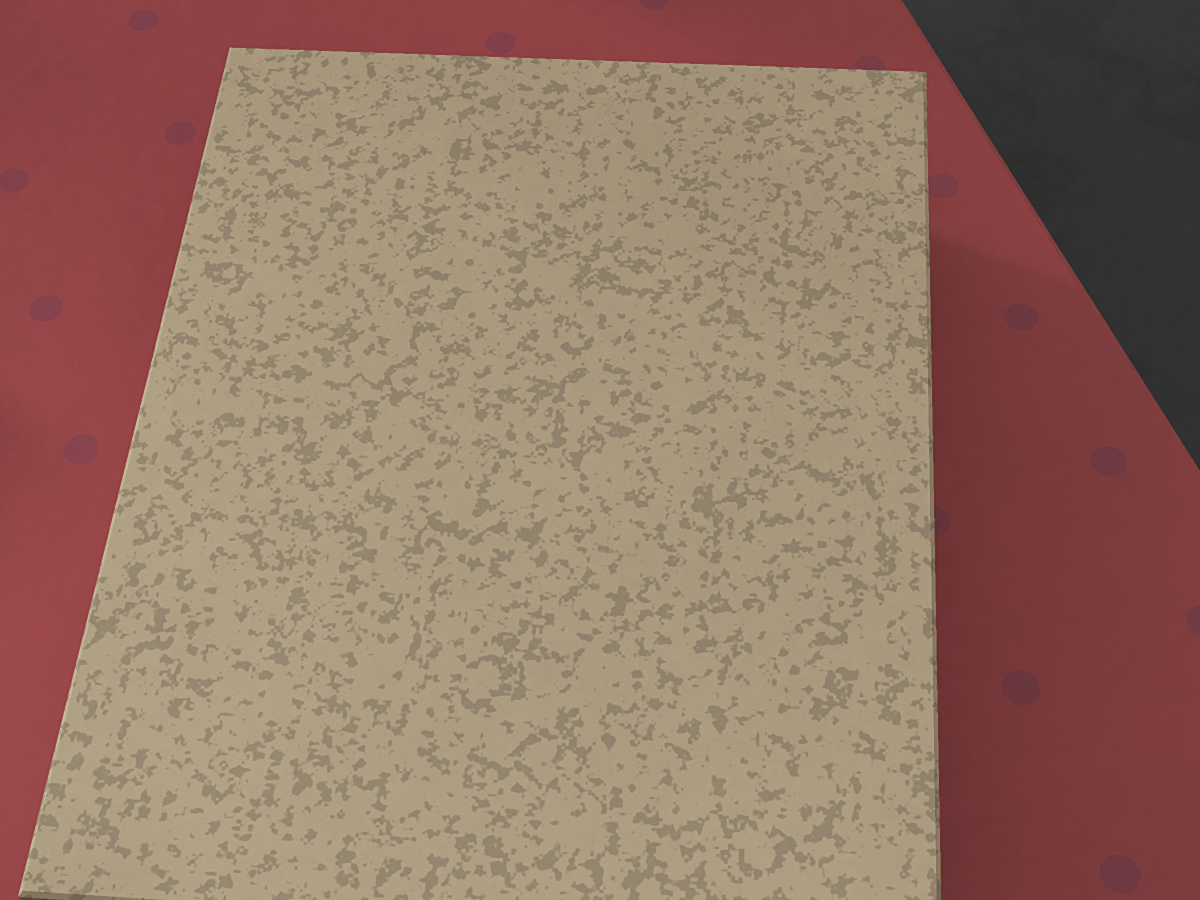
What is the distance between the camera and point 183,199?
0.452 meters

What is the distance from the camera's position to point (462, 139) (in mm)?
393

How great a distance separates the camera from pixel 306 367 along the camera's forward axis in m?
0.363

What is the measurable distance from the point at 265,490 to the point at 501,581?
0.047 meters

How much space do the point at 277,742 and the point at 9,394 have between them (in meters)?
0.141

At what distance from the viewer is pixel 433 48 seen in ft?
1.562

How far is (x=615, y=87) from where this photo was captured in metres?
0.399

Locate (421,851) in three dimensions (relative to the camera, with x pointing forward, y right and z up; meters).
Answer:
(0.310, -0.029, -0.065)

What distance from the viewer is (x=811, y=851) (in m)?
0.308

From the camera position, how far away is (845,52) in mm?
471

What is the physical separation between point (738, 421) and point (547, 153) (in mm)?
75

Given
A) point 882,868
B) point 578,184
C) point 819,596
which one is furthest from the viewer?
point 578,184

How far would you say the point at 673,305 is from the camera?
0.368 meters

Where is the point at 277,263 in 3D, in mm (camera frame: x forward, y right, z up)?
(377, -63, 36)

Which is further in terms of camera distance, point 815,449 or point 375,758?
point 815,449

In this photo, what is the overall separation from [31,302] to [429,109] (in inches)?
4.26

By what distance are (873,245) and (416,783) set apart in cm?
13.9

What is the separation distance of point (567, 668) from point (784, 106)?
5.29 inches

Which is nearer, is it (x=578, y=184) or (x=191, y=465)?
(x=191, y=465)

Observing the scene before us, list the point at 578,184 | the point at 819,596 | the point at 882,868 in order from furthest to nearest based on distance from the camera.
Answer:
the point at 578,184 → the point at 819,596 → the point at 882,868

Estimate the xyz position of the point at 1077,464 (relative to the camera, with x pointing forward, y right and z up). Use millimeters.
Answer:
(405, 100, -3)

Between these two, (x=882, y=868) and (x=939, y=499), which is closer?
(x=882, y=868)

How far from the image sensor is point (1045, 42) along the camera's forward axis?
1.298 metres
